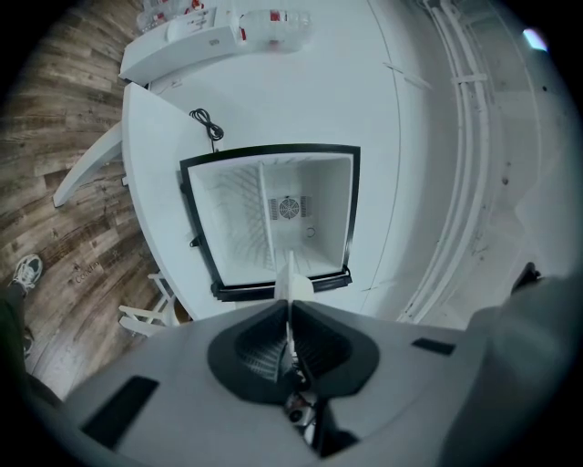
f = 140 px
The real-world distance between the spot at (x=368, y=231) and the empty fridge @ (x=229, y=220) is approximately 121.9 centimetres.
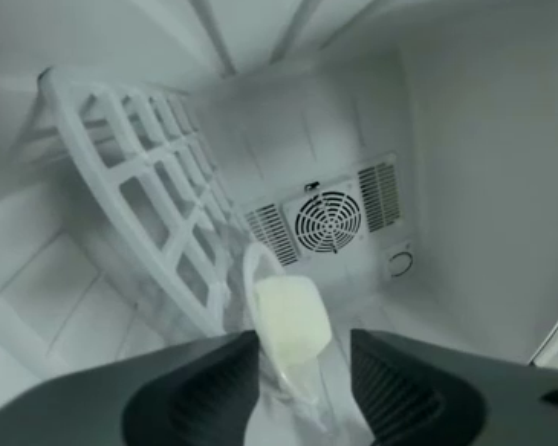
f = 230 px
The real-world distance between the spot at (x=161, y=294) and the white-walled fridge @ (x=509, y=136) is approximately 39.9 centimetres.
